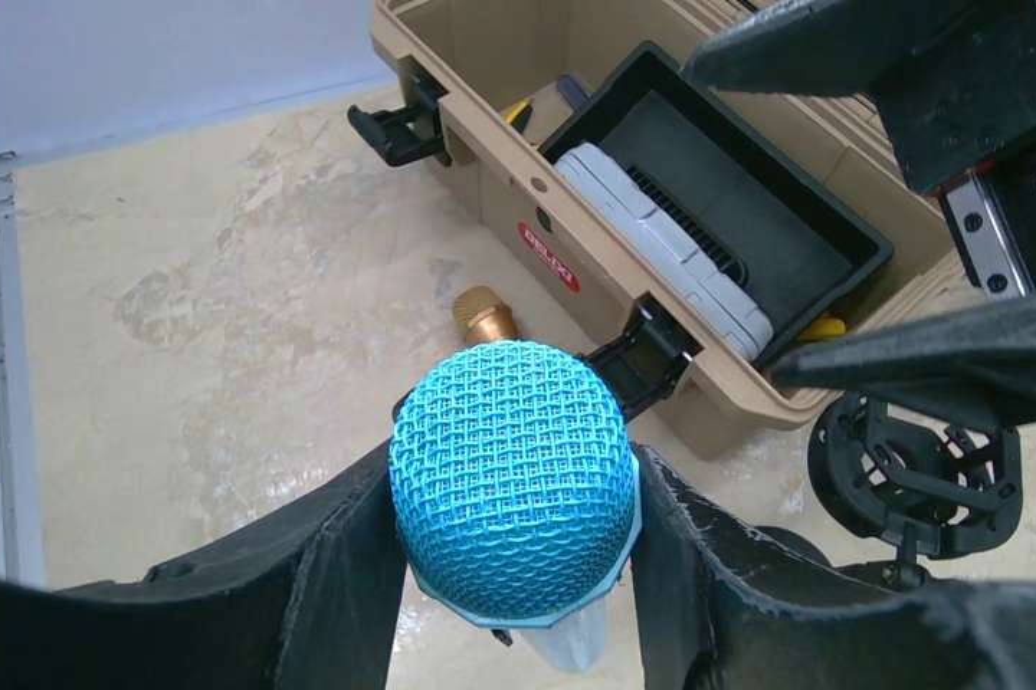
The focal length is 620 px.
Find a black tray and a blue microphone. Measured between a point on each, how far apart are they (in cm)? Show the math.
Black tray: at (786, 240), depth ≈ 53.0 cm
Blue microphone: at (514, 467), depth ≈ 11.6 cm
Gap across the image ≈ 23.6 cm
Depth gap = 53.0 - 11.6 = 41.4 cm
Straight-line distance = √(gap across the image² + depth gap²) = √(23.6² + 41.4²) = 47.7 cm
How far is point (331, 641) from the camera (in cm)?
8.8
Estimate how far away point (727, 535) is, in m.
0.088
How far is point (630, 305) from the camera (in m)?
0.385
